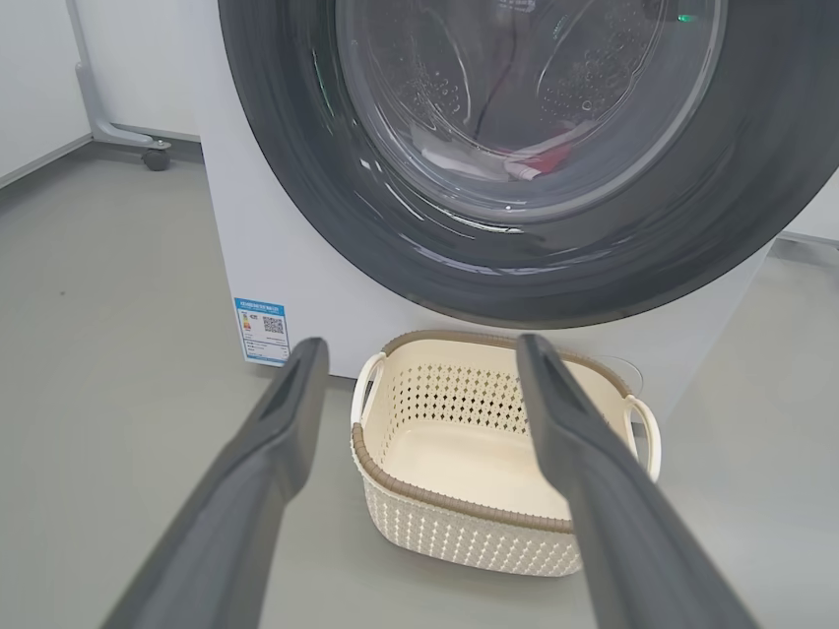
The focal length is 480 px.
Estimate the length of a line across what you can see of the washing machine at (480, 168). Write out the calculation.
True span ~ 54.3 cm
Edges: (207, 168), (834, 168)
Span in the image = 834 - 207 = 627 px
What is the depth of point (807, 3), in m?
0.322
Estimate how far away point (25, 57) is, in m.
0.953
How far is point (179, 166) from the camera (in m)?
1.233
